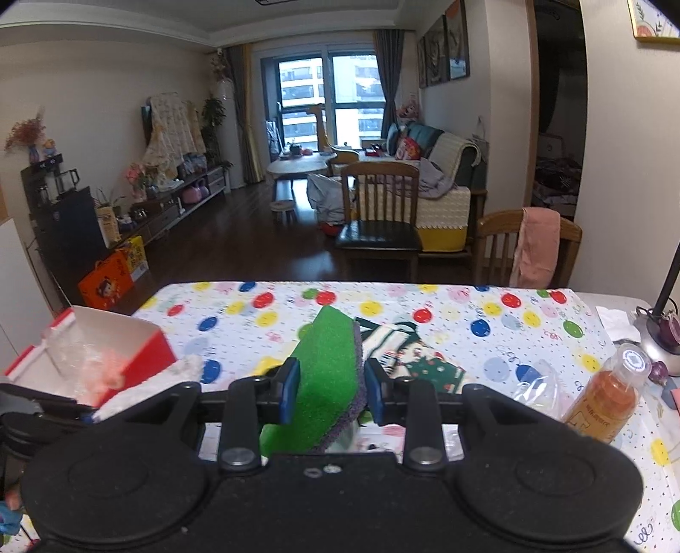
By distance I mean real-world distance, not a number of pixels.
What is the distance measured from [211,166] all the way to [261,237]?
1889mm

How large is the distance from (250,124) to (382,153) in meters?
2.04

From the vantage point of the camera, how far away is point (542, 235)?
907 mm

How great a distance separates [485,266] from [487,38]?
1524mm

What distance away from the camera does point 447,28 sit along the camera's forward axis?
2010 millimetres

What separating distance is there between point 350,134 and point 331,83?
88.2 cm

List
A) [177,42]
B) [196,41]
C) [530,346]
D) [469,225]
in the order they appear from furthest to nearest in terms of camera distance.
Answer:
[196,41] → [177,42] → [469,225] → [530,346]

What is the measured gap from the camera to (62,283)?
163.9 cm

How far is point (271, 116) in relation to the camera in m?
4.51

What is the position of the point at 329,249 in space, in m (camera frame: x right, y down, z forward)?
(-0.084, -0.209, 2.475)

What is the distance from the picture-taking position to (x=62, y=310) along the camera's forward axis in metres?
1.68

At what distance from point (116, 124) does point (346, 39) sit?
324.9cm

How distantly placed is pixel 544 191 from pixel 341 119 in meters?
3.17

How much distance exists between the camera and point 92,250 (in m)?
1.82

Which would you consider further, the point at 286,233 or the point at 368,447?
the point at 286,233

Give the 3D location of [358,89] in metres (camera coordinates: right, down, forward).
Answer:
(0.292, -2.827, 4.234)

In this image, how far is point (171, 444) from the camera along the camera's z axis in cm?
5.7

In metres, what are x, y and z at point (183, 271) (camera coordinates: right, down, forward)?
(-1.249, -0.047, 2.339)

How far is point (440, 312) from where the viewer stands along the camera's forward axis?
547 mm

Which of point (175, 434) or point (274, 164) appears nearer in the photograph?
point (175, 434)

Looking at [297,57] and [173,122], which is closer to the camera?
[173,122]

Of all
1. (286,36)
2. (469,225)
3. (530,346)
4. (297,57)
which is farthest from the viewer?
(297,57)

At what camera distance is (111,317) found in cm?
41.4
